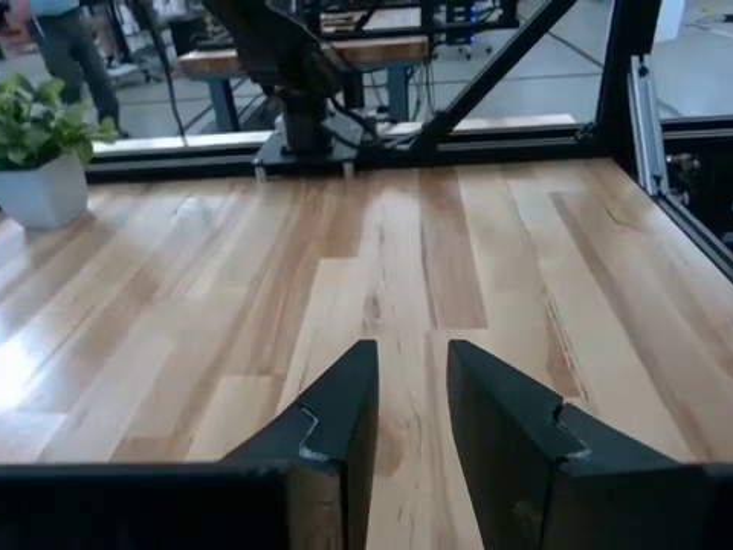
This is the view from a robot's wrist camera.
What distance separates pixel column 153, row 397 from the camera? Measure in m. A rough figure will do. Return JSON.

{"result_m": 0.32}

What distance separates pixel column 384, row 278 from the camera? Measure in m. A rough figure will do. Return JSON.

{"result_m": 0.41}

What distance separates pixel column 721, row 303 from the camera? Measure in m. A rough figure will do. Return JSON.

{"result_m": 0.34}

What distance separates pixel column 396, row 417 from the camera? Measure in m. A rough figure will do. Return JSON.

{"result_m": 0.29}

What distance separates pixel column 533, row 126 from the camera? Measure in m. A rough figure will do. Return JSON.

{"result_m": 0.64}

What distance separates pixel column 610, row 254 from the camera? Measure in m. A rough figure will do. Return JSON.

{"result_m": 0.41}

